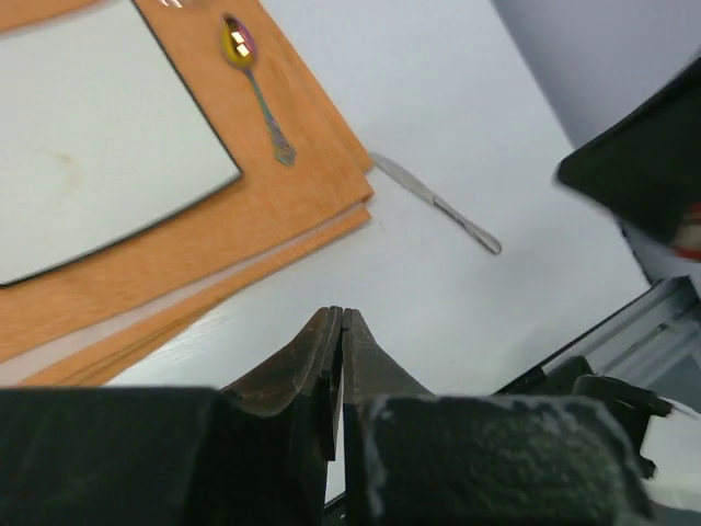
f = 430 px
Q1. Can you tell me which is farther away, the surface at <658, 156> or the surface at <128, 340>?
A1. surface at <128, 340>

Q2. So how far away from us is the surface at <14, 323> in this picture in centimeters? Number only.
A2. 32.8

Q3. Please compute the straight-line distance between the surface at <3, 258> and the surface at <658, 156>. Give it in centimeters. Number only.
A3. 43.0

